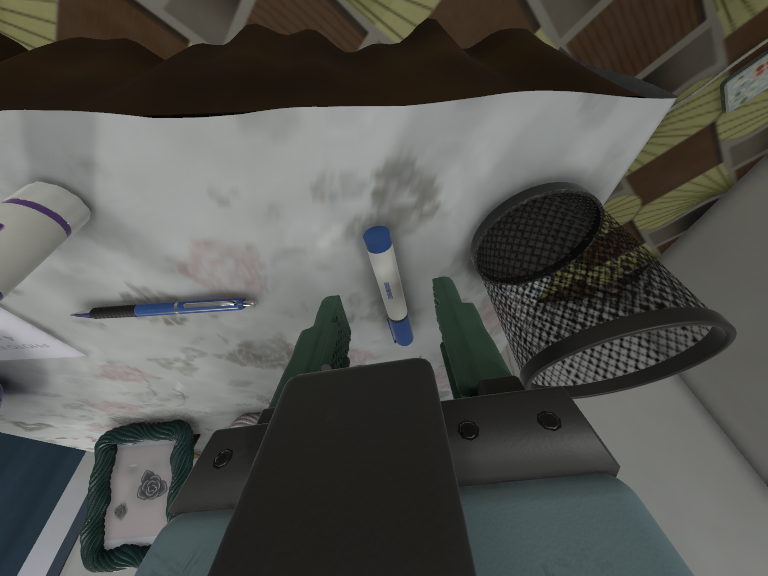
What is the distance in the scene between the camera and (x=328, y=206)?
16.0 centimetres

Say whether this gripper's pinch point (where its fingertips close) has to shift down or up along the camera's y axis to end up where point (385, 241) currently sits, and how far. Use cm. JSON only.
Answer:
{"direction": "up", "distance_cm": 3.9}

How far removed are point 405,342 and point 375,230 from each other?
12.5 cm

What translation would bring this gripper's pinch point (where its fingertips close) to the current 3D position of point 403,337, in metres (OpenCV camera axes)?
(0.015, 0.035, 0.089)

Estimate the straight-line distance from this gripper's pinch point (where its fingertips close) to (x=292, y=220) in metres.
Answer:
0.081

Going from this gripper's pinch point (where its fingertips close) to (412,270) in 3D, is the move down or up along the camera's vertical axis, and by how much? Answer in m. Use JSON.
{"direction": "up", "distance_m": 0.025}

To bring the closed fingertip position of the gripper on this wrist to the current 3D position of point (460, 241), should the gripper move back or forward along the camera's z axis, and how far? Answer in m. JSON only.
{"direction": "forward", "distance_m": 0.031}

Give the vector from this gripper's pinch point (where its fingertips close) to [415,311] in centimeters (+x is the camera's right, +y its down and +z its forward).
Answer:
(2.6, 1.1, 9.3)

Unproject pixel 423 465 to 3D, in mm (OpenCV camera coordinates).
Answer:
(5, 24, 37)

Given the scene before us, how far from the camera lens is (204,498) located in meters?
0.060

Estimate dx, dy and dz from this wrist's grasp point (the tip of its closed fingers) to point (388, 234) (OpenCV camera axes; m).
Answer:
(0.000, -0.044, 0.007)

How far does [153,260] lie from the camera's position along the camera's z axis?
7.18 inches

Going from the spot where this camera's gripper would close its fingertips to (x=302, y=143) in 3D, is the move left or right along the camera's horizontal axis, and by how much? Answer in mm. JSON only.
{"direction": "left", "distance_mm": 44}

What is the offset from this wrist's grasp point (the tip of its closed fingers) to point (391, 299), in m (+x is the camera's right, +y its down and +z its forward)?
(0.002, -0.002, 0.046)

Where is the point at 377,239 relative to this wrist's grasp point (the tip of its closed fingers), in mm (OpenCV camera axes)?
(-7, -40, 6)

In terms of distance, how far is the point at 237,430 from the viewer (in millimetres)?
74

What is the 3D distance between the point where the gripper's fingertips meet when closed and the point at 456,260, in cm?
7.6

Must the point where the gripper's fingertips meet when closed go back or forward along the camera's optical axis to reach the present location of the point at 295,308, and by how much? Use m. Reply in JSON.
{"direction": "forward", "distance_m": 0.076}
